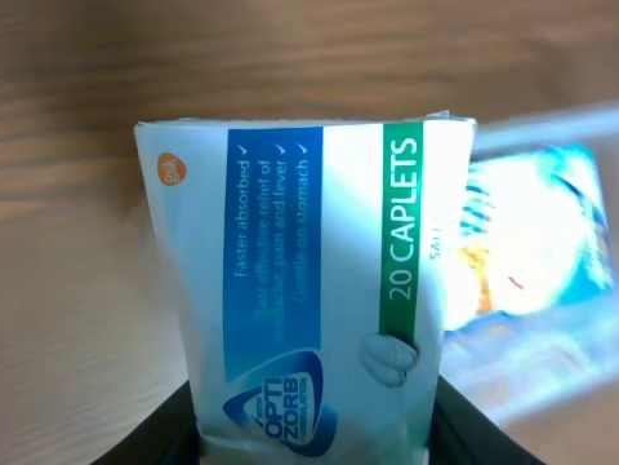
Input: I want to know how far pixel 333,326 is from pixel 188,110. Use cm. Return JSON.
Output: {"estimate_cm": 22.4}
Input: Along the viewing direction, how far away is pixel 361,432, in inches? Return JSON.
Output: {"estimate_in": 2.6}
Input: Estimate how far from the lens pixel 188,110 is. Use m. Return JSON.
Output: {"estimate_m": 0.254}
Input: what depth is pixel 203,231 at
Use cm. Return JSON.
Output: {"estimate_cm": 6.3}
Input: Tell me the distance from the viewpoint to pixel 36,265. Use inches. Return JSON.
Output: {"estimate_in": 9.1}
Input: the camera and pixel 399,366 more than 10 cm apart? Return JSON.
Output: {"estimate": false}
